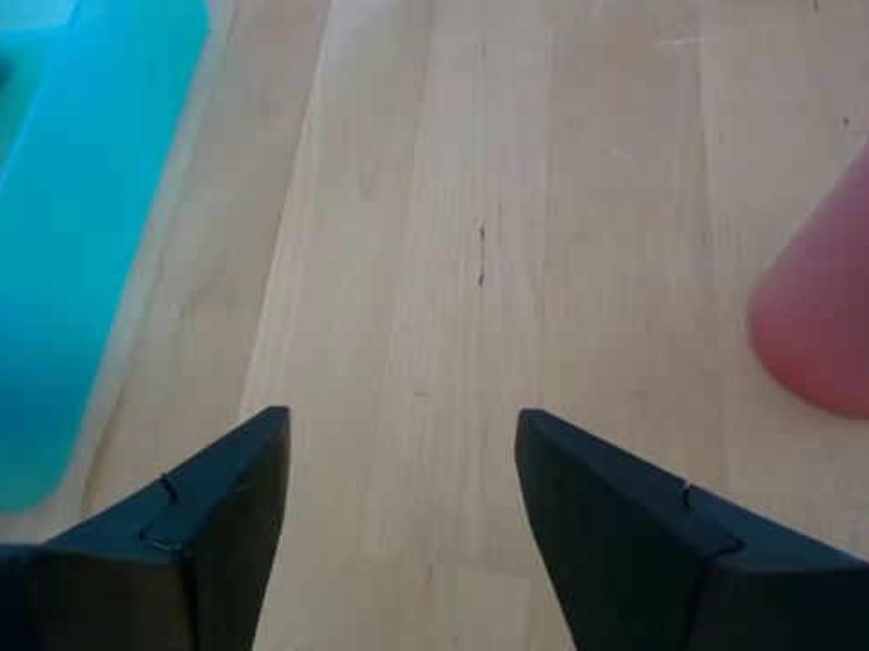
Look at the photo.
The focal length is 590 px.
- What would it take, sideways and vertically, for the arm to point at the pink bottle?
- 94 mm right; 17 mm up
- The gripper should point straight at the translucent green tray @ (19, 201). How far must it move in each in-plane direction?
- 106 mm left; 33 mm up
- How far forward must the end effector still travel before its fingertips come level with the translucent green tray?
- 75 mm
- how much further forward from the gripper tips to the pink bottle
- 22 mm
